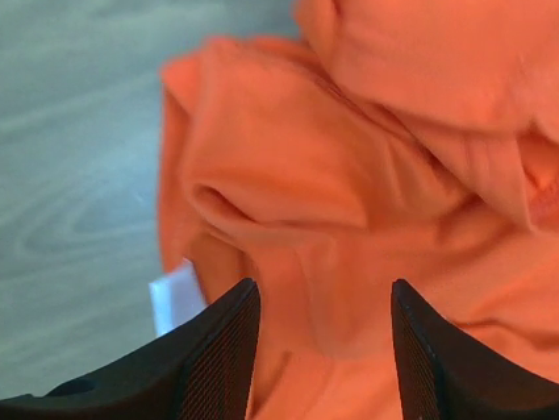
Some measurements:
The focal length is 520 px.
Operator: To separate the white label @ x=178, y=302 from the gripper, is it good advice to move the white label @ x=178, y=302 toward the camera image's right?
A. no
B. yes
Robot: A.
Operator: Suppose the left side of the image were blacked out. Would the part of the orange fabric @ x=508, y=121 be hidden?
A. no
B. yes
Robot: A.
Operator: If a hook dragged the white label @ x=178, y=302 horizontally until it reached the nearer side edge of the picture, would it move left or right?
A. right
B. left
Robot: B.
